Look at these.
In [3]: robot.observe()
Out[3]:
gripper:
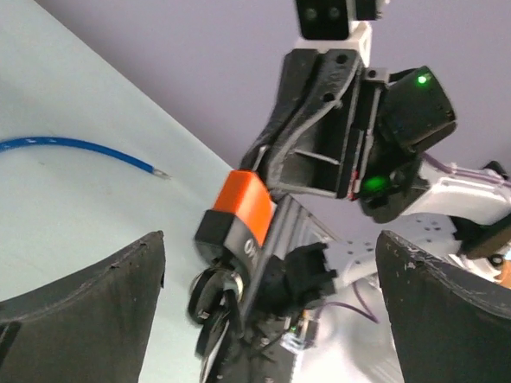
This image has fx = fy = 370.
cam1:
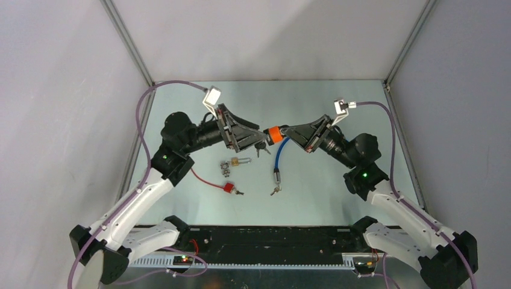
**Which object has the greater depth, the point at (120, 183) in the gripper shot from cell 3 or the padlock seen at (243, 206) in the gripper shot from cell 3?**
When the point at (120, 183) in the gripper shot from cell 3 and the padlock seen at (243, 206) in the gripper shot from cell 3 are compared by camera distance, the farther is the point at (120, 183) in the gripper shot from cell 3.

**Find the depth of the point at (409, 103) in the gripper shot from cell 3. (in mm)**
In camera coordinates, the point at (409, 103) in the gripper shot from cell 3 has a depth of 305 mm.

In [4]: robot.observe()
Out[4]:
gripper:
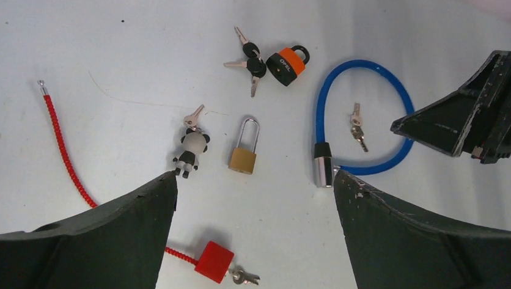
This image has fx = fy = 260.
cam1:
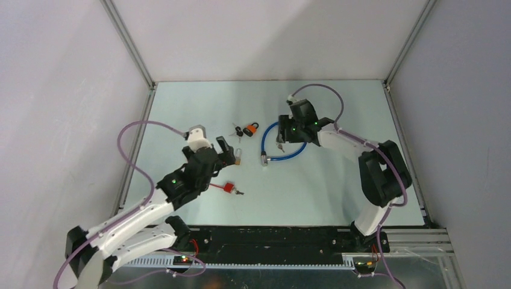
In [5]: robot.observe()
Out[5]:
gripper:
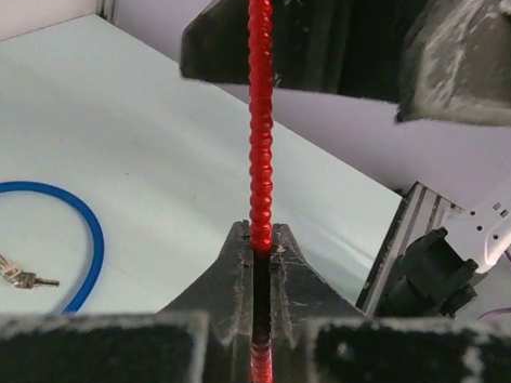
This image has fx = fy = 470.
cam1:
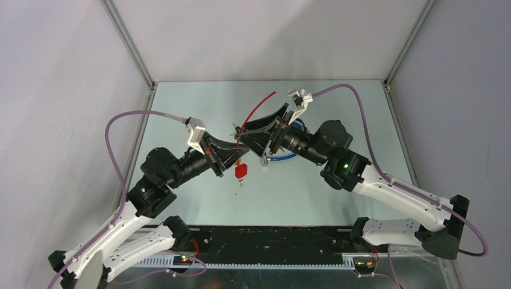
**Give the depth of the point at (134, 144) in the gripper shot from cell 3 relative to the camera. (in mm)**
The camera is separated from the point at (134, 144) in the gripper shot from cell 3 by 680 mm.

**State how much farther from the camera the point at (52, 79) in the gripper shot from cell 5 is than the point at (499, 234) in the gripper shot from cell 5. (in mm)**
The offset in depth of the point at (52, 79) in the gripper shot from cell 5 relative to the point at (499, 234) in the gripper shot from cell 5 is 261 mm.

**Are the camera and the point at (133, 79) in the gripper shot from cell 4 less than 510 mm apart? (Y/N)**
Y

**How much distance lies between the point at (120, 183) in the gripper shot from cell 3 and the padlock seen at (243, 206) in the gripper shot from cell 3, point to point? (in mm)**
The distance separating the point at (120, 183) in the gripper shot from cell 3 and the padlock seen at (243, 206) in the gripper shot from cell 3 is roughly 485 mm.

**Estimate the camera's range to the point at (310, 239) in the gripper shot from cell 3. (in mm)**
Relative to the camera, the point at (310, 239) in the gripper shot from cell 3 sits at a depth of 845 mm.

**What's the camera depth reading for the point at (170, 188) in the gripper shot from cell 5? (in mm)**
The distance between the camera and the point at (170, 188) in the gripper shot from cell 5 comes out to 659 mm.

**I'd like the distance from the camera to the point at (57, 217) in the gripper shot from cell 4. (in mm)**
The distance between the camera and the point at (57, 217) in the gripper shot from cell 4 comes out to 255 mm.

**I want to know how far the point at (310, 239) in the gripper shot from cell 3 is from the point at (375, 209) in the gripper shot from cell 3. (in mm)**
The estimated distance from the point at (375, 209) in the gripper shot from cell 3 to the point at (310, 239) in the gripper shot from cell 3 is 484 mm.

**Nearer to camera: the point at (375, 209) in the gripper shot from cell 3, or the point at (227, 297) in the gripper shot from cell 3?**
From the camera's viewpoint, the closer of the point at (375, 209) in the gripper shot from cell 3 and the point at (227, 297) in the gripper shot from cell 3 is the point at (227, 297) in the gripper shot from cell 3.

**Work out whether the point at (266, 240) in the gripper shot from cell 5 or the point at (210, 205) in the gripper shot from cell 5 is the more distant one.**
Of the point at (266, 240) in the gripper shot from cell 5 and the point at (210, 205) in the gripper shot from cell 5, the more remote from the camera is the point at (210, 205) in the gripper shot from cell 5.

